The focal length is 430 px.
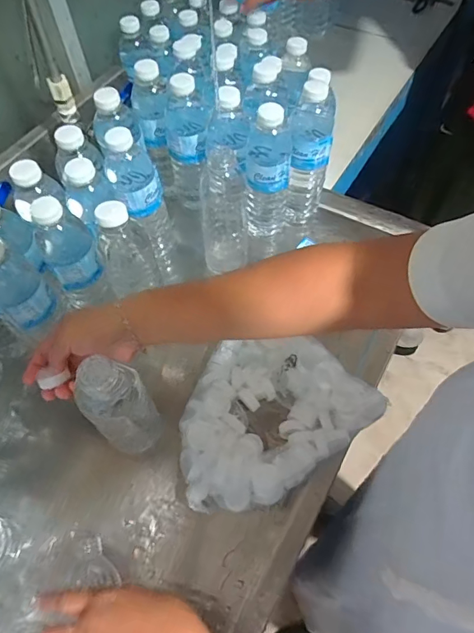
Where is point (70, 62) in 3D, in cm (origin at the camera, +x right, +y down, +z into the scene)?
(-27.1, -41.4, 71.0)

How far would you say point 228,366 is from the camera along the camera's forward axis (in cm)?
54.9

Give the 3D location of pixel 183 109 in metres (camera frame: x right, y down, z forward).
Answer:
(-0.073, -0.281, 0.591)

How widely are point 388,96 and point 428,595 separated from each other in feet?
3.517

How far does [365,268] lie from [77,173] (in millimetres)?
327

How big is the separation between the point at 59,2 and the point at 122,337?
559 millimetres

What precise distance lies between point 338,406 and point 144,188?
1.160 ft

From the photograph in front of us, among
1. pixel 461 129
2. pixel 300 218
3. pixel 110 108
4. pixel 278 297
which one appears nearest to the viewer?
pixel 278 297

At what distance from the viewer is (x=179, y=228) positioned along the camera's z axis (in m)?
0.755

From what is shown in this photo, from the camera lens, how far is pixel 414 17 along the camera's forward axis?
1084 millimetres

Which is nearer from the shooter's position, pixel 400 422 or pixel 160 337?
pixel 160 337

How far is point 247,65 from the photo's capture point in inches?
28.28

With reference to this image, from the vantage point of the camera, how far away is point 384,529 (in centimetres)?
35.9

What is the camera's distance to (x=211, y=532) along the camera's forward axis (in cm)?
47.4

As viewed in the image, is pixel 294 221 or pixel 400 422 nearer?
pixel 294 221

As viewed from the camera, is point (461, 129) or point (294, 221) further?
point (461, 129)

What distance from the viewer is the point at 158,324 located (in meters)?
0.426

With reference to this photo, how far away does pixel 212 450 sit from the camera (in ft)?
1.596

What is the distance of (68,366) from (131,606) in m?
0.229

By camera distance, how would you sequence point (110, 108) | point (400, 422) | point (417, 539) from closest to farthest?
point (417, 539) → point (110, 108) → point (400, 422)

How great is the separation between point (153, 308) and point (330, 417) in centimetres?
24.1

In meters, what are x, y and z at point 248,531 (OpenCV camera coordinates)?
(0.013, 0.236, 0.476)

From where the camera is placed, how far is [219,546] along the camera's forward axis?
0.469 m
